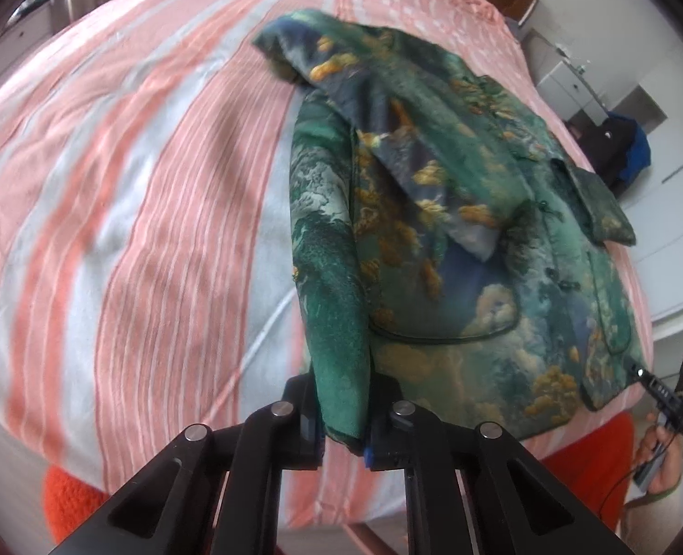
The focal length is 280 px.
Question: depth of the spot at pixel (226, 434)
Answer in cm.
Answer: 6.7 cm

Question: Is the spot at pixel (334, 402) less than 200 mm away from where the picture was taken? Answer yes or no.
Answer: yes

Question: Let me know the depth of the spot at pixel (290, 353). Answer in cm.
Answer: 14.2 cm

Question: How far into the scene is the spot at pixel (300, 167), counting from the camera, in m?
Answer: 0.145 m

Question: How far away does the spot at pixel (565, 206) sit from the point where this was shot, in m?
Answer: 0.282 m

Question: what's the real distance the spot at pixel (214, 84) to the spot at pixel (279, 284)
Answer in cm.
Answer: 19.9 cm

